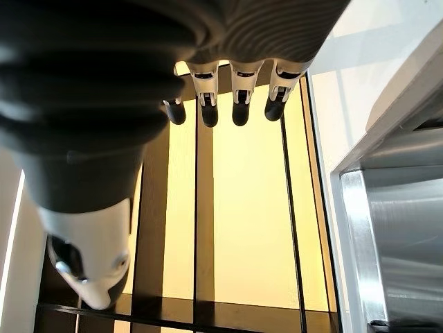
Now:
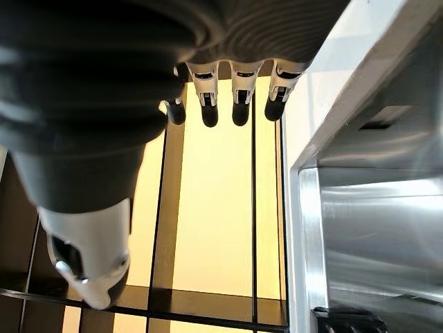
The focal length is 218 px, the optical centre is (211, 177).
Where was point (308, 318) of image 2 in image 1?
[365, 332]
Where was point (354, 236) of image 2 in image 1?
[411, 241]
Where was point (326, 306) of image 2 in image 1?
[385, 320]
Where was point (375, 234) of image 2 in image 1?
[435, 238]
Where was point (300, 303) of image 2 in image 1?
[355, 316]
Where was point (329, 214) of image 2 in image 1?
[380, 219]
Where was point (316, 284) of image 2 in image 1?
[372, 296]
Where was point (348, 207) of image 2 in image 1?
[401, 209]
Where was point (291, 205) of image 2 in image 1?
[335, 211]
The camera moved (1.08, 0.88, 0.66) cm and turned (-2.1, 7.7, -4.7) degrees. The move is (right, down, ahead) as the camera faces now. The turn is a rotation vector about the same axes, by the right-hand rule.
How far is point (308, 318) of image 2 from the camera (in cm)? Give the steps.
Same point in image 1: (365, 332)
Lens distortion: small
Corrected for the turn = (365, 332) rotated by (2.1, -7.7, 4.7) degrees = (310, 319)
Shift in x = 310 - 308 = 2 px, too small to triangulate
Estimated depth ~ 35.0 cm
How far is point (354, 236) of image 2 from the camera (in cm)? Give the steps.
Same point in image 1: (411, 241)
Lens distortion: small
Corrected for the turn = (411, 241) rotated by (2.1, -7.7, 4.7) degrees = (356, 240)
Shift in y = 240 - 236 = 4 px, too small to triangulate
Estimated depth ~ 35.7 cm
